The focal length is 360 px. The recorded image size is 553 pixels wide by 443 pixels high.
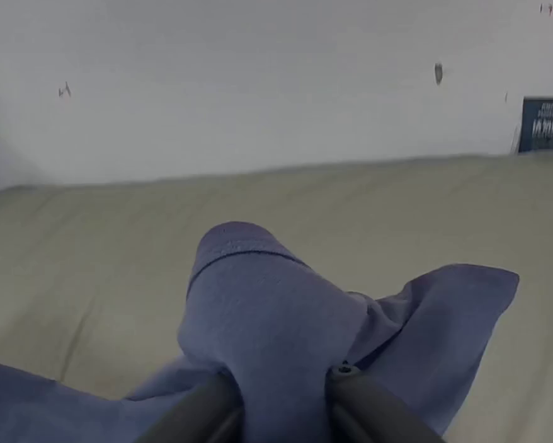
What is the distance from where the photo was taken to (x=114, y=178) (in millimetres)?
1001

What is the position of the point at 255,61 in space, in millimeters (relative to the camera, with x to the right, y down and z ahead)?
(-51, -358, 750)

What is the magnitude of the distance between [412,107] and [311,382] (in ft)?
2.59

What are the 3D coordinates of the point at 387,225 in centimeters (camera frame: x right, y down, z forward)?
(18.4, 0.8, 57.7)

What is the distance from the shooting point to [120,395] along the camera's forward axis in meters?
0.39

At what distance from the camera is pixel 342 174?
0.74m

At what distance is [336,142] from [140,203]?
482 millimetres

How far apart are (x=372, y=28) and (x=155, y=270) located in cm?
64.3

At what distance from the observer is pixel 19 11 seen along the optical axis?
2.401 feet

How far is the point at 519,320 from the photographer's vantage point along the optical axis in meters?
0.37

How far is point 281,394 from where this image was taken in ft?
0.28

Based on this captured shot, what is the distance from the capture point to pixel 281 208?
672mm

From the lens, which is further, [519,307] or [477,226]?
[477,226]

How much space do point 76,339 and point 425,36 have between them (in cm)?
86.3

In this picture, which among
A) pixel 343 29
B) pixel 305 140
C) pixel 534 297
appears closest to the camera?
pixel 534 297

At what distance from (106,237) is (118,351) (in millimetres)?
313

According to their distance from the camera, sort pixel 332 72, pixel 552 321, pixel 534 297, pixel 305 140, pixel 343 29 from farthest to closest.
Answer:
pixel 305 140, pixel 332 72, pixel 343 29, pixel 534 297, pixel 552 321

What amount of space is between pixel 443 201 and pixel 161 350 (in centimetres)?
52.4

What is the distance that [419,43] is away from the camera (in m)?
0.67

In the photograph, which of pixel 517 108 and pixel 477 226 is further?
pixel 517 108

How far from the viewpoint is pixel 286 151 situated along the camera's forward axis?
2.844ft

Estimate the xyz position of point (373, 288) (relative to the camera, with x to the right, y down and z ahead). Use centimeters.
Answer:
(13.1, 9.2, 47.0)

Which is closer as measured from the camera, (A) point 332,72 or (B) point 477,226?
(B) point 477,226
